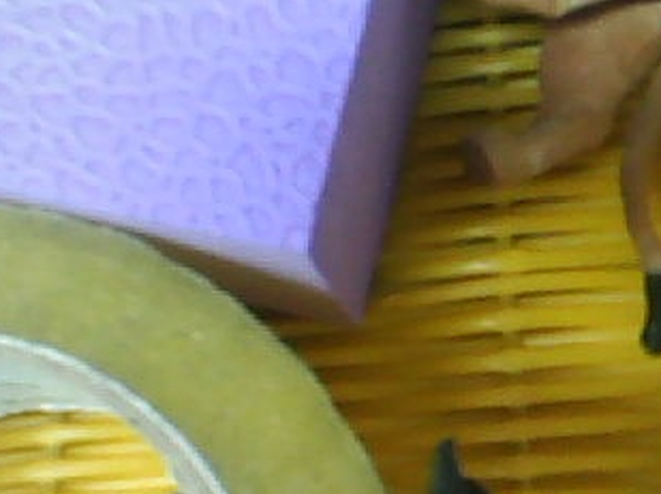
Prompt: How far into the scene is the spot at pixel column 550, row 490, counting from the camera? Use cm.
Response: Roughly 15.4 cm.

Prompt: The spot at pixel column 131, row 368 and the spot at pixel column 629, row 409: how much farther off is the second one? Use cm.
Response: That's about 4.6 cm.

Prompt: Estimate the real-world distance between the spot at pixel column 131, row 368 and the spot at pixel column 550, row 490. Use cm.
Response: ~7.3 cm

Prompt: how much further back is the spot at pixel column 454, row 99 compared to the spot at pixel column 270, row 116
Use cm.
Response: Around 6.0 cm deeper.

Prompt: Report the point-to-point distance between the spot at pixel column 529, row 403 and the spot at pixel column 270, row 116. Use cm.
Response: About 6.9 cm.

